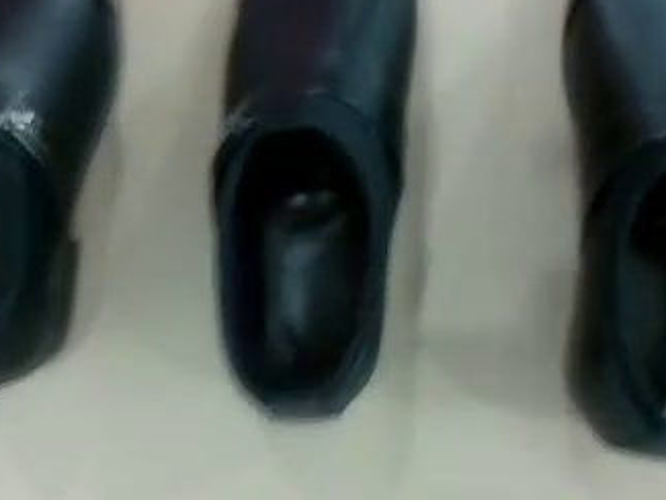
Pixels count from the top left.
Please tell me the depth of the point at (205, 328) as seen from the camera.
14.9 in
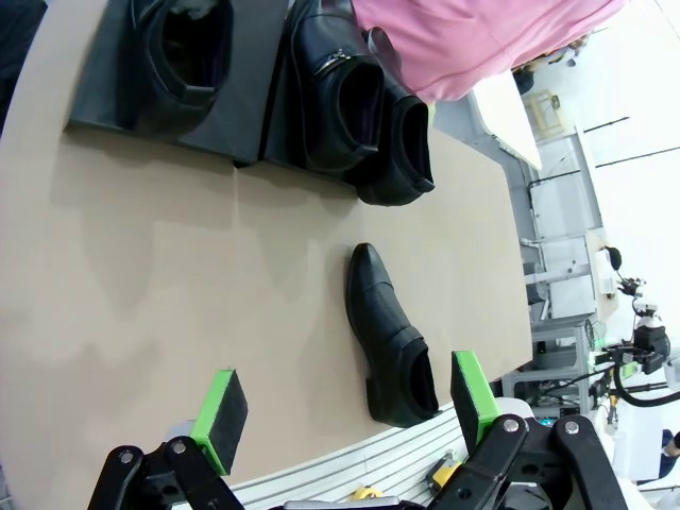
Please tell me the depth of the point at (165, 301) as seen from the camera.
14.8 in
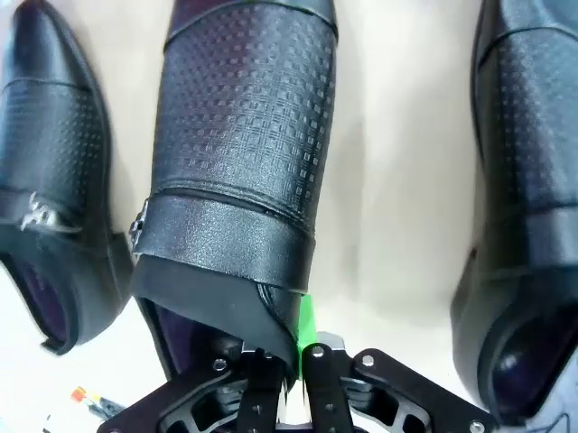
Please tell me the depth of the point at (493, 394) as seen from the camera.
5.3 in
